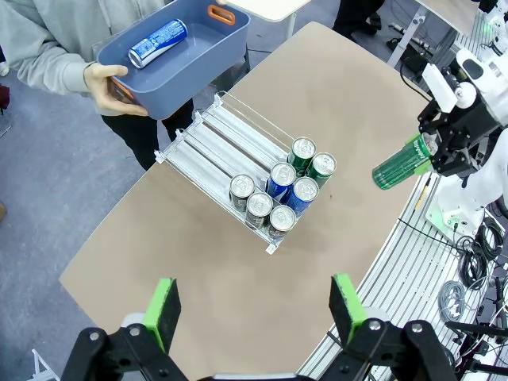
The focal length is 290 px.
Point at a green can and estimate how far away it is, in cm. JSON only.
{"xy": [302, 152], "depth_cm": 58.6}
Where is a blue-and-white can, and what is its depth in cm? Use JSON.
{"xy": [171, 33], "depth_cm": 56.2}
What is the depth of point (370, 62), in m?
0.874
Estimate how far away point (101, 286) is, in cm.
60.4
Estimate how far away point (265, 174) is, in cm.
71.2
